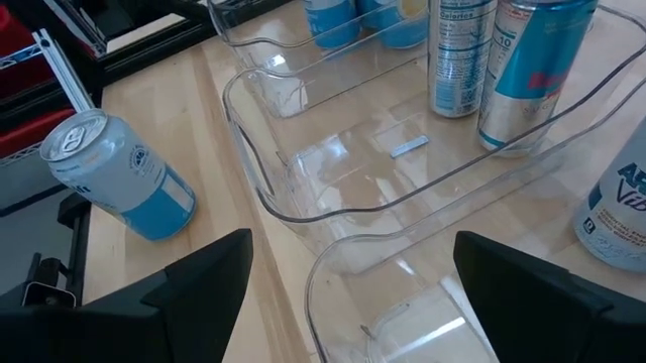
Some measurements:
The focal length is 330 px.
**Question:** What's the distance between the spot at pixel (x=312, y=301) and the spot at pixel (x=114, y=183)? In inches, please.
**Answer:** 7.1 in

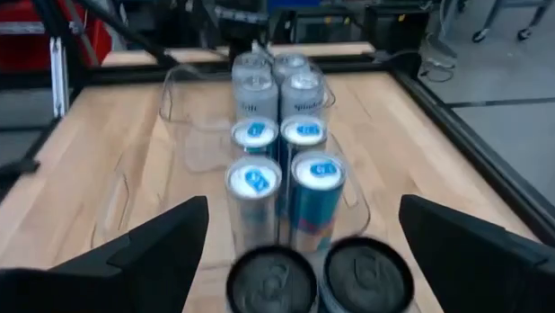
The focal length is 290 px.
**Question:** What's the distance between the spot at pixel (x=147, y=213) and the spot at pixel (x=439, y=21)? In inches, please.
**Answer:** 163.1 in

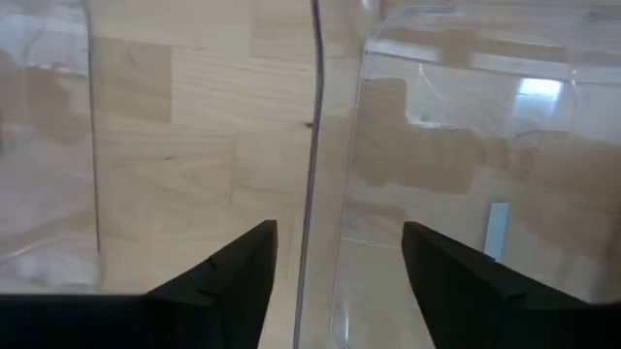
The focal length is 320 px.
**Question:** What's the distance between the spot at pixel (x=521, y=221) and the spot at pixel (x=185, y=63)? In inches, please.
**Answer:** 8.6 in

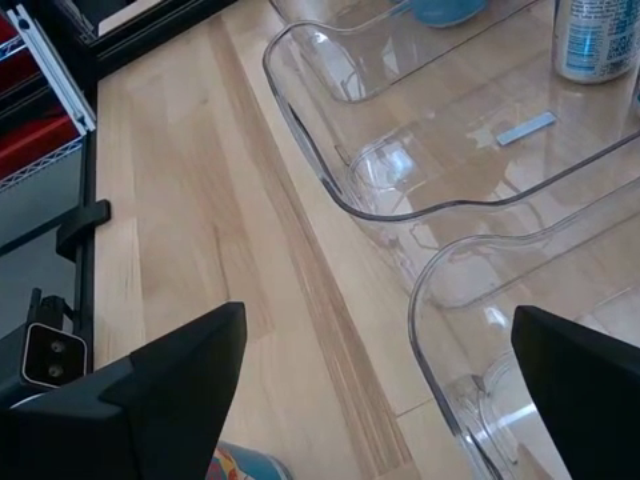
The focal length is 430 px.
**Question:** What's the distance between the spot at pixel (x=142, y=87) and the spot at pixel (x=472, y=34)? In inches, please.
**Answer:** 15.0 in

